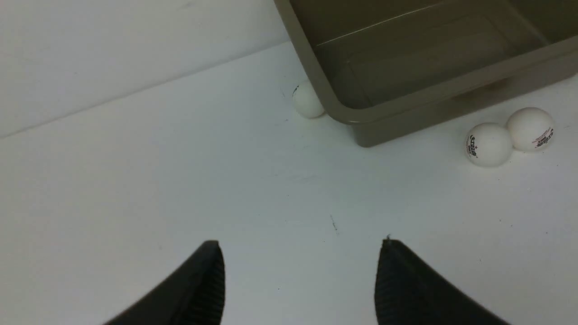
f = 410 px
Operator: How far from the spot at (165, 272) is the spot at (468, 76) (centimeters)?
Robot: Straight line: 31.7 centimeters.
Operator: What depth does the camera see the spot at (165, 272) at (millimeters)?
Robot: Roughly 382 millimeters.
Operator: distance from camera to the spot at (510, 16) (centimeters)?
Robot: That's 49.1 centimeters.
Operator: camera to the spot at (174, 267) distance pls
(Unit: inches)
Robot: Depth: 15.1 inches.
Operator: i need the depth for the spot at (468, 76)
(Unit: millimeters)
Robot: Approximately 332 millimeters.
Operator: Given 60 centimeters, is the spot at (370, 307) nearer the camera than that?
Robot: yes
